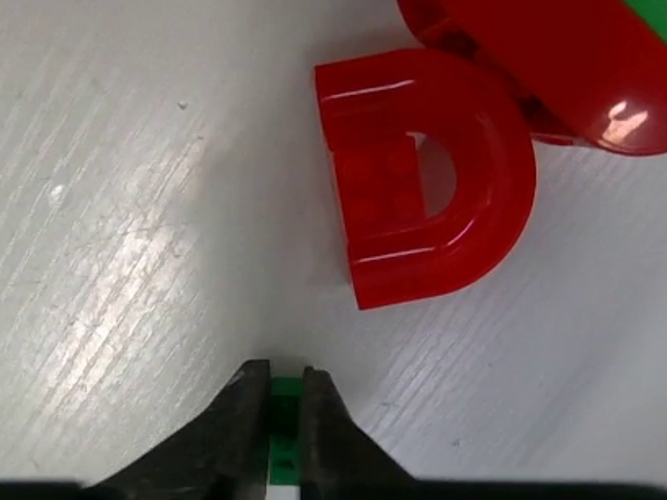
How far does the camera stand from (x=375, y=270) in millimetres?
129

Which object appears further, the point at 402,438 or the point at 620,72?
the point at 402,438

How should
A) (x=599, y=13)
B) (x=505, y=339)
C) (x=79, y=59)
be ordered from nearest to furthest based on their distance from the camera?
1. (x=599, y=13)
2. (x=79, y=59)
3. (x=505, y=339)

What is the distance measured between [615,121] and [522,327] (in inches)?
2.22

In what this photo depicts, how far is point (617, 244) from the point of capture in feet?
0.49

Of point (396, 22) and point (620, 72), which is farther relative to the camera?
point (396, 22)

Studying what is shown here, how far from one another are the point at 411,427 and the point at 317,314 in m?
0.04

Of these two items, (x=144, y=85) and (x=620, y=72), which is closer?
(x=620, y=72)

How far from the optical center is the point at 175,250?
14.1 centimetres

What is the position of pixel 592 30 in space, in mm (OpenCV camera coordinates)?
(42, -35, 108)

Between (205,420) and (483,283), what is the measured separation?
0.244ft

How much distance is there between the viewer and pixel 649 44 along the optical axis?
0.358 feet

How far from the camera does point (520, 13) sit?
4.20 inches

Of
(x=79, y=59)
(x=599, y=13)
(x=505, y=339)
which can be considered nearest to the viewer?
(x=599, y=13)

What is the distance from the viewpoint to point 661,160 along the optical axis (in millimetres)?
146

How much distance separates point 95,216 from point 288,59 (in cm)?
5.3

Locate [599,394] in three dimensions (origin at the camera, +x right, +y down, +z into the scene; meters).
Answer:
(0.066, 0.036, 0.158)

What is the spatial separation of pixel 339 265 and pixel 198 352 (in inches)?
1.50

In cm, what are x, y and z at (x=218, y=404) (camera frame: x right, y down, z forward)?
(-2.1, 2.8, 11.3)

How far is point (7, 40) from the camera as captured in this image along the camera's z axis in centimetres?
12.9

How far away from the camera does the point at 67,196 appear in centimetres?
13.7

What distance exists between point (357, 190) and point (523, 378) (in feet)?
0.21

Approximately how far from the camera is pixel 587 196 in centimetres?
14.6
